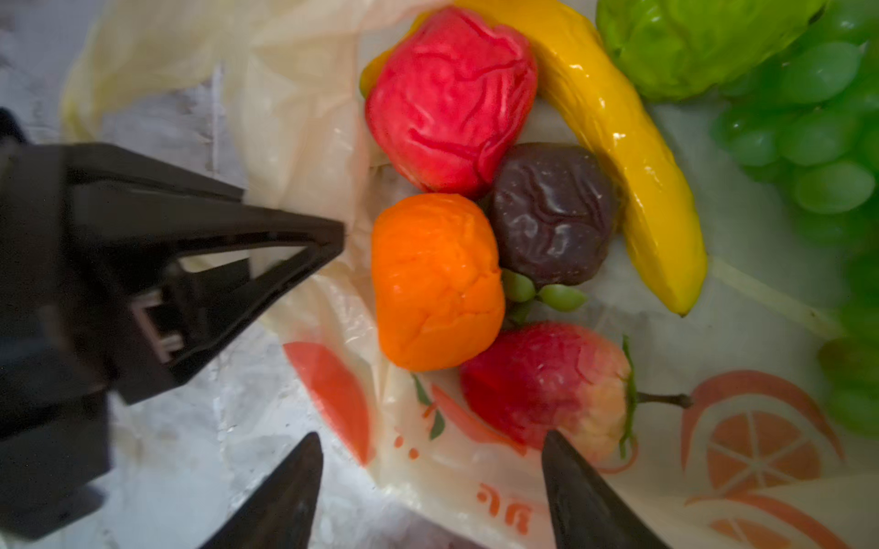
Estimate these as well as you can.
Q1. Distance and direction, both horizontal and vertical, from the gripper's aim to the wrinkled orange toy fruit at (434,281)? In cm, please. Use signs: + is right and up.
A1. (0.0, 4.1)

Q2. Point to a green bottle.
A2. Not in the image.

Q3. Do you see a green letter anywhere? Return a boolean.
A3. False

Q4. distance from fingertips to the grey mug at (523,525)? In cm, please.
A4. Grey mug not found.

